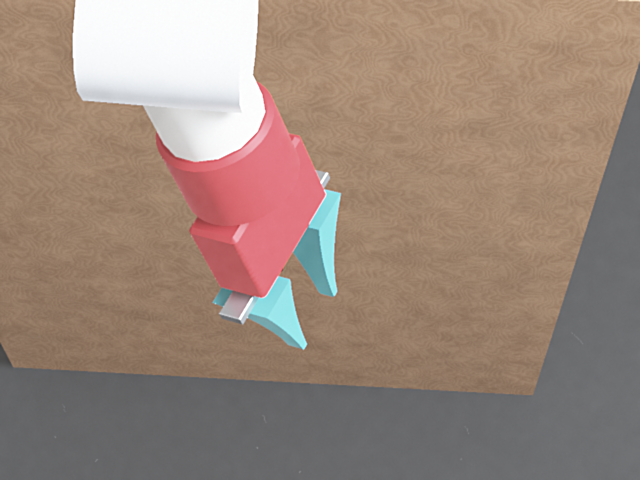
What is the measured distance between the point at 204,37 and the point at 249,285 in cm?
19.1

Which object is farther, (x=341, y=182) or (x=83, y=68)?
(x=341, y=182)

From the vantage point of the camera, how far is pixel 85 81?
2.974ft

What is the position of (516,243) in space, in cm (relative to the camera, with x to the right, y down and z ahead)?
(18.6, 0.3, 168.6)

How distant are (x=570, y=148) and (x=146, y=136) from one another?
359 mm

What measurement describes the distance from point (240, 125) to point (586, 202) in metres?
0.698

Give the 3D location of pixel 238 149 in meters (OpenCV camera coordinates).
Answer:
(-0.044, -0.049, 0.959)

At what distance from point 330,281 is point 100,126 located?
452 millimetres

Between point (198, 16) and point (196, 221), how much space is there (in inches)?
6.29

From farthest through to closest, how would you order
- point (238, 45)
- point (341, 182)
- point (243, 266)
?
point (341, 182), point (243, 266), point (238, 45)

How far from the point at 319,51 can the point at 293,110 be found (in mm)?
104

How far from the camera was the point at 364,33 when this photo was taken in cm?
133.5

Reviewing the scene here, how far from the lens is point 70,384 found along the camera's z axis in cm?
211.3

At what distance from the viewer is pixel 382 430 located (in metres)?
2.087

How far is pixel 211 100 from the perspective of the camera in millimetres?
909

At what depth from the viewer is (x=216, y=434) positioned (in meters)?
2.087

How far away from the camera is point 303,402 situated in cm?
210.2

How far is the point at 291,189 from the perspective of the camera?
0.999 meters

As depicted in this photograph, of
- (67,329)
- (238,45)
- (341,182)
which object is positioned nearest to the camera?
(238,45)

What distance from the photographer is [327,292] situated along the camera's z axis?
3.703ft

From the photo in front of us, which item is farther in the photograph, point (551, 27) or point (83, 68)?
point (551, 27)

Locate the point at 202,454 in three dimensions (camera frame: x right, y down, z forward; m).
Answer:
(-0.137, 0.250, 2.078)

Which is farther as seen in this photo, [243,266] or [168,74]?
[243,266]
